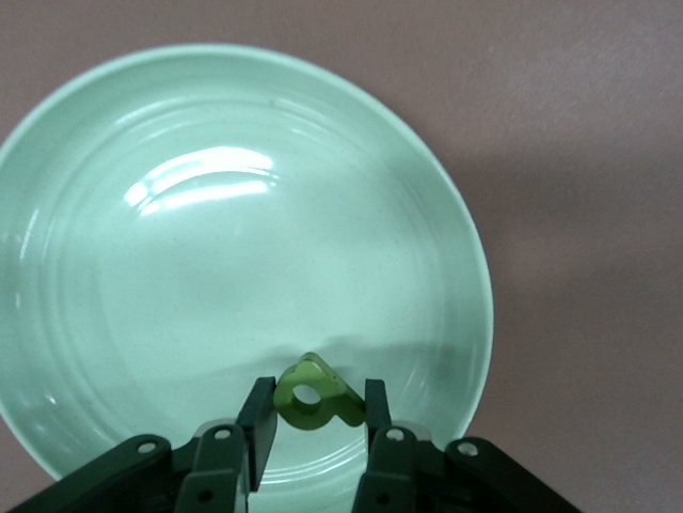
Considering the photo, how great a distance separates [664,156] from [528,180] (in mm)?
52

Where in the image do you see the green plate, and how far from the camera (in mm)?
(129, 266), 174 mm

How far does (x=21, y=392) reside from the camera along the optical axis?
0.171 meters

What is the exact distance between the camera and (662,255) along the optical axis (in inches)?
6.58

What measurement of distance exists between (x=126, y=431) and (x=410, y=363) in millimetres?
132

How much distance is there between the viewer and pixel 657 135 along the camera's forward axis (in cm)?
15.8

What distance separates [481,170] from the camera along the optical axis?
16.3 cm

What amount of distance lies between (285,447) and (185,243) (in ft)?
0.333

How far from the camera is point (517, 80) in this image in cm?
15.6

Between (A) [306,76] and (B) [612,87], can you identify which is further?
(B) [612,87]

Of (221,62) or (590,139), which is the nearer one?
(221,62)

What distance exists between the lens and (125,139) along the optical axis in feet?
0.522

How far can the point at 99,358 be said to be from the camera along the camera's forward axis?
0.183 metres

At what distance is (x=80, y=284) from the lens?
17.5cm

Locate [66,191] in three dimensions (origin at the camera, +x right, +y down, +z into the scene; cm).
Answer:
(-11.1, -2.8, 16.4)

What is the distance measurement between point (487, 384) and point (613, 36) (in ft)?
0.476

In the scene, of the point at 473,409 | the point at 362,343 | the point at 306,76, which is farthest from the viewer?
the point at 362,343

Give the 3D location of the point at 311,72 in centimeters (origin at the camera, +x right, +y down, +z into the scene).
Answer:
(-1.1, -6.0, 13.1)
